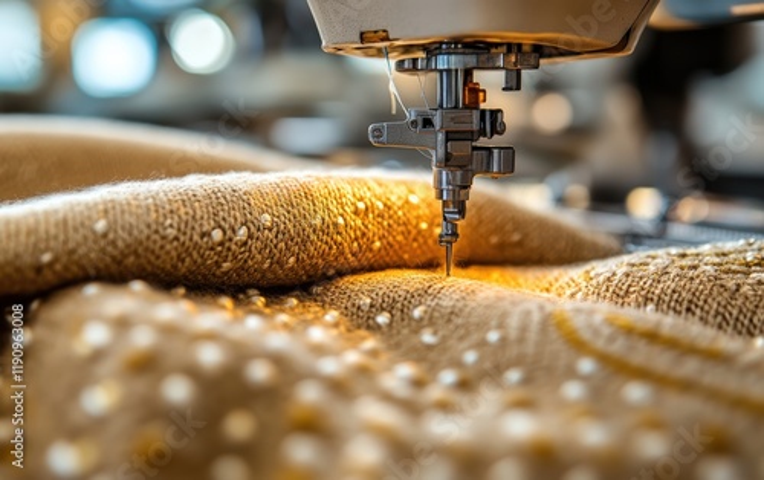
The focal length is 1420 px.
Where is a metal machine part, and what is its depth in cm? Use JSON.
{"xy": [457, 123], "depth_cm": 46.5}
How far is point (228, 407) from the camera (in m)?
0.418
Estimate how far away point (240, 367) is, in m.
0.420
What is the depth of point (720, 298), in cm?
45.1
